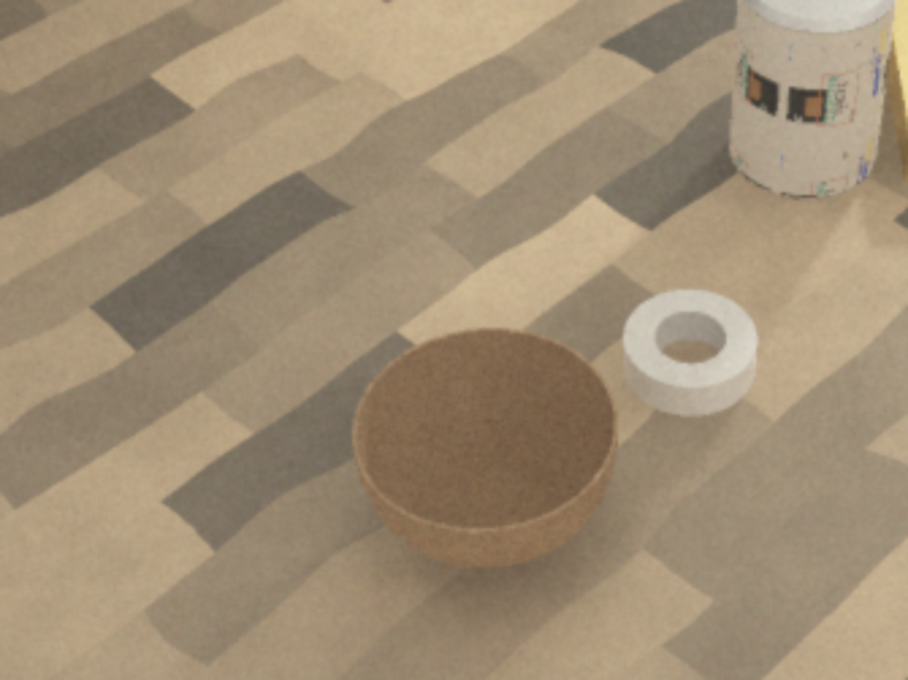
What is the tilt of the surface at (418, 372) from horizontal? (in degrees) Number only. 83
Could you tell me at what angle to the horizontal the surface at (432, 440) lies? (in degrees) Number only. 46
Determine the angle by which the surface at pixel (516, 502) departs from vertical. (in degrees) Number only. 90
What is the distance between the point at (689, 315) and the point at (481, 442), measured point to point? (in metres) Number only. 0.113
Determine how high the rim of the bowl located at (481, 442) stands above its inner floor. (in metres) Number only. 0.054
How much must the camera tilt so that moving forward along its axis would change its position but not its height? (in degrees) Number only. 47
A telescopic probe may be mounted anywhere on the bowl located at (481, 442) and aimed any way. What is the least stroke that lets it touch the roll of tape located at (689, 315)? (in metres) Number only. 0.040
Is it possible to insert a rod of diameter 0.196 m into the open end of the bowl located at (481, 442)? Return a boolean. False
